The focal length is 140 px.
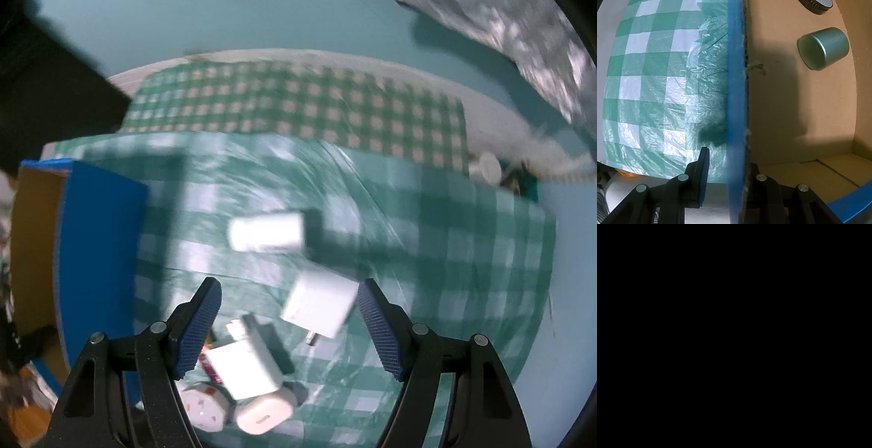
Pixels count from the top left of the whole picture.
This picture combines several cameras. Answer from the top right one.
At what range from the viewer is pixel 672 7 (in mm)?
158

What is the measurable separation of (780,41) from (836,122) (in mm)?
157

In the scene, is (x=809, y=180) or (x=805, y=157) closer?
(x=809, y=180)

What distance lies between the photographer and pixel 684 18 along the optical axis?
0.536 feet

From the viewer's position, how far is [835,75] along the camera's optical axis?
18.2cm

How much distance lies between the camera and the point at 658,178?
0.175 m

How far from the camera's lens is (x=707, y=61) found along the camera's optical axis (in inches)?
6.80

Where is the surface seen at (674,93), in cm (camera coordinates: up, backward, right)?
(2.5, -17.1, -7.9)

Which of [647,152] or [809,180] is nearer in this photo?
[809,180]

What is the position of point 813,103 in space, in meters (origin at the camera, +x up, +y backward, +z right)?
(0.012, -0.179, 0.116)

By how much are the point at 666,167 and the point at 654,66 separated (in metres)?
0.149

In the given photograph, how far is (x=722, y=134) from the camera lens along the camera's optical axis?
183 mm

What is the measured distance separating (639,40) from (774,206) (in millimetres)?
249

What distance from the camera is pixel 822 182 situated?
0.369 ft

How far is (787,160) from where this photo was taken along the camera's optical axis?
0.179 m

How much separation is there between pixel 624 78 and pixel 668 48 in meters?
0.084

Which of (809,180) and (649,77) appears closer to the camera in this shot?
(809,180)

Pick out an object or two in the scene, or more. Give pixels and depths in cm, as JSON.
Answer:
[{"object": "cardboard box", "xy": [801, 106], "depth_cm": 17.7}]
